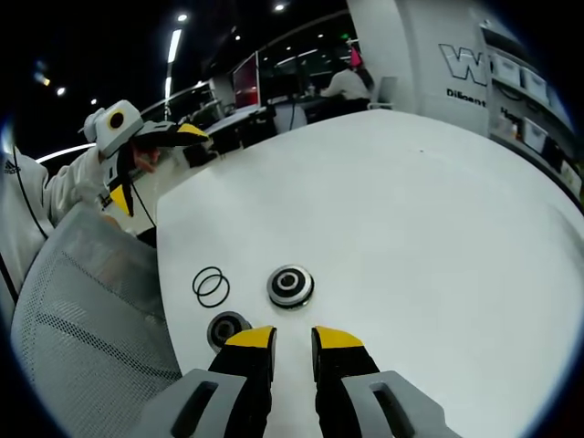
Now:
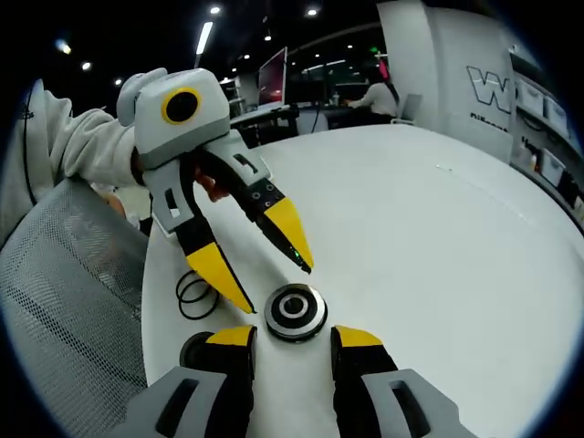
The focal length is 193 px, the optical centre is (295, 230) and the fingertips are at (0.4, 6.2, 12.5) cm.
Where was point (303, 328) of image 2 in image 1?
[296, 296]
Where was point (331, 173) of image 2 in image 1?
[311, 169]
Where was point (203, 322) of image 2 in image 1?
[220, 308]
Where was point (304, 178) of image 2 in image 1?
[287, 176]
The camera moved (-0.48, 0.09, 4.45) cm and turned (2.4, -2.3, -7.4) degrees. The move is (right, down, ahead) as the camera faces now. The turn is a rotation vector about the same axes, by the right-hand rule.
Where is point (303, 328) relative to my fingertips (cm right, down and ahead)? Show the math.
Same point in image 1: (296, 296)
Lens distortion: too large to triangulate
Depth ≈ 11.0 cm
Right of the camera ≈ 0.5 cm
Down from the camera ≈ 6.2 cm
From the fingertips = (right, down, depth) - fingertips = (0.5, 6.2, 11.0) - (0.4, 6.2, 12.5) = (0.1, 0.0, -1.5) cm
Is that point where the fingertips would close? yes
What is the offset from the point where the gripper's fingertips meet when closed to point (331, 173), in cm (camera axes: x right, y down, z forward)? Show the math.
Same point in image 1: (311, 169)
Lens distortion: small
Without the rotation = (311, 169) rotated by (-2.4, 2.3, 7.4) degrees = (326, 181)
Parallax in y = 181 - 173 = 8 px, too small to triangulate
Depth ≈ 32.9 cm
Right of the camera ≈ 6.5 cm
Down from the camera ≈ -10.0 cm
From the fingertips = (right, down, depth) - fingertips = (6.5, -10.0, 32.9) - (0.4, 6.2, 12.5) = (6.1, -16.2, 20.4) cm
Is that point where the fingertips would close? no
